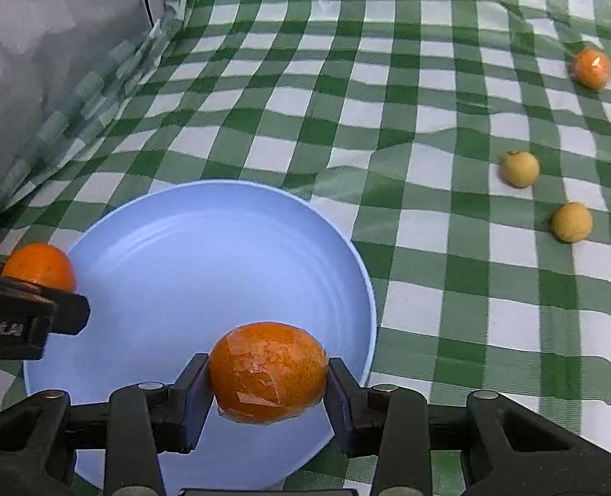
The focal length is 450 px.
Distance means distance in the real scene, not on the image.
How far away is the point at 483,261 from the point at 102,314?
0.773 feet

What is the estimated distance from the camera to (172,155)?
33.1 centimetres

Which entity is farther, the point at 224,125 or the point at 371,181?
the point at 224,125

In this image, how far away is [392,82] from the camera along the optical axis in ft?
1.237

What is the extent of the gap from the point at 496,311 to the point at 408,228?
0.257 feet

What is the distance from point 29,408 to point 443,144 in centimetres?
31.5

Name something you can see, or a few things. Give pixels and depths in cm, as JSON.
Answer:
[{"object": "green-and-white checked cloth", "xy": [394, 36], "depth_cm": 42.4}, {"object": "grey cushioned block", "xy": [19, 36], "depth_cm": 30.2}]

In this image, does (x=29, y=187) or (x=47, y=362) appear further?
(x=29, y=187)

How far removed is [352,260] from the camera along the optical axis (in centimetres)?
24.4

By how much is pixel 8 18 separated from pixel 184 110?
0.188 meters

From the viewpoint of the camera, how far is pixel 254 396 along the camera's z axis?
0.402 feet

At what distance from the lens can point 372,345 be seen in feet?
0.701

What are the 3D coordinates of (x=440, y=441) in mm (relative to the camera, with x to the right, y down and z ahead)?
(30, 42, 89)

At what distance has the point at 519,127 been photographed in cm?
32.9

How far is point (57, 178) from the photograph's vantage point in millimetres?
337

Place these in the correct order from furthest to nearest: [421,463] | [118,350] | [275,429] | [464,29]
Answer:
[464,29], [118,350], [275,429], [421,463]

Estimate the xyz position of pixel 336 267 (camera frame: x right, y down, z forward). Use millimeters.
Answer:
(17, 11, 252)

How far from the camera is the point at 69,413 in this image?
3.29 inches
